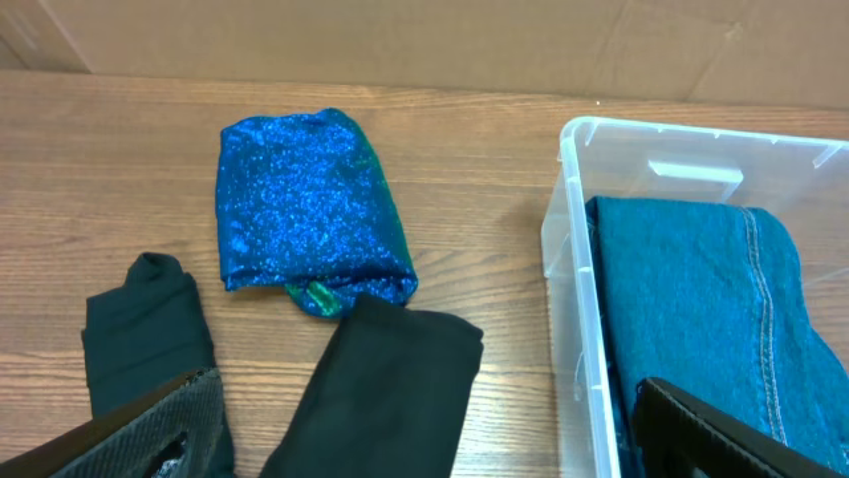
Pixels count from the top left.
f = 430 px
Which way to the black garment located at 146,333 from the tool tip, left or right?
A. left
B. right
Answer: A
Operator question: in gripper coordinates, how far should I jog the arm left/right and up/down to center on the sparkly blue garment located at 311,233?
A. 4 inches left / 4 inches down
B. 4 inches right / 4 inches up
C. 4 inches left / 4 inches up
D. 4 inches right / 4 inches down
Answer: A
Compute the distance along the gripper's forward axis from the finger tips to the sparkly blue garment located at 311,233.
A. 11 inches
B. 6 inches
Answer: A
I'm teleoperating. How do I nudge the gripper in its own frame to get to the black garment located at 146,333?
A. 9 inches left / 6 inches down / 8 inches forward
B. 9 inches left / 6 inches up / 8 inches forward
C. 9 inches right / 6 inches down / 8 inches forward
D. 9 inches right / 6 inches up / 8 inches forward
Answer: A
